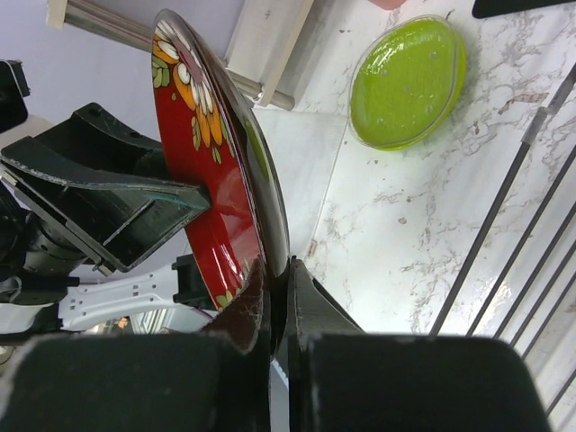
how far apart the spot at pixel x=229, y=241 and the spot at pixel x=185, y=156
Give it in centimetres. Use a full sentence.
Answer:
distance from the spot at pixel x=229, y=241 to the spot at pixel x=185, y=156 is roughly 5.5 centimetres
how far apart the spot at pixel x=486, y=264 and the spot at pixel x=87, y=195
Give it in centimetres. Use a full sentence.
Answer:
distance from the spot at pixel x=486, y=264 to the spot at pixel x=87, y=195 is roughly 33.4 centimetres
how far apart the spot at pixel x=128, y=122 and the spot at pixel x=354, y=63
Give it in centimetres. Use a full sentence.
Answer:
distance from the spot at pixel x=128, y=122 to the spot at pixel x=354, y=63 is roughly 42.5 centimetres
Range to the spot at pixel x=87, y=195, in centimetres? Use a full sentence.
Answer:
From the viewpoint of this photo, the spot at pixel x=87, y=195 is 21.6 centimetres away.
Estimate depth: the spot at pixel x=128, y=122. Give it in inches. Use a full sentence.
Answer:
The spot at pixel x=128, y=122 is at a depth of 25.7 inches.
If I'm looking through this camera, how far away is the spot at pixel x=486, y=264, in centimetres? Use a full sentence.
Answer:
Relative to the camera, the spot at pixel x=486, y=264 sits at a depth of 32.7 centimetres.
